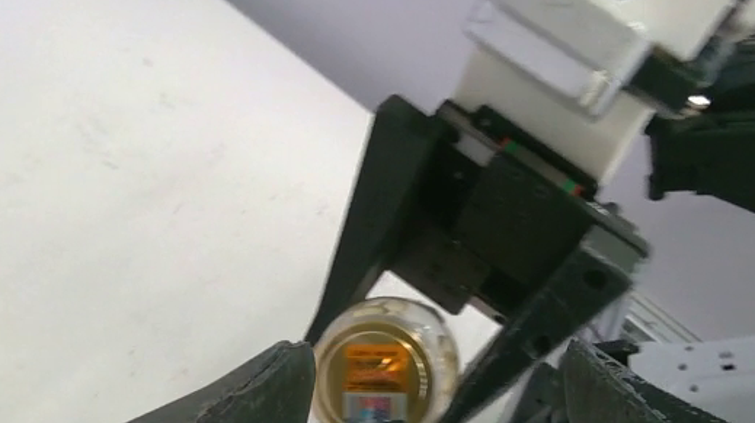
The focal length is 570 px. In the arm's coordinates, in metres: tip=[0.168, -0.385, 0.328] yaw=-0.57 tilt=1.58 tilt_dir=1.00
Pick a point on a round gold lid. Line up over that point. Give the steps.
Round gold lid: pixel (371, 368)
Going straight down, the gripper lands at: (401, 390)
Offset right in the picture: about -0.008 m
Offset up in the picture: about 0.005 m
Picture right, in the arm's axes = (cos(yaw), sin(yaw)) = (cos(-0.57), sin(-0.57)) = (0.842, -0.540)
Picture up, in the arm's axes = (-sin(yaw), cos(yaw)) = (0.540, 0.842)
Move = offset right * picture right + offset up * picture up = -0.008 * (0.842, -0.540) + 0.005 * (0.540, 0.842) = (-0.004, 0.009) m
New position = tip + move = (0.168, -0.385) + (-0.004, 0.009) = (0.164, -0.376) m
Distance to move = sqrt((-0.004)^2 + 0.009^2) = 0.010 m
Lined up to begin with (within 0.02 m)? 0.010 < 0.02, so yes
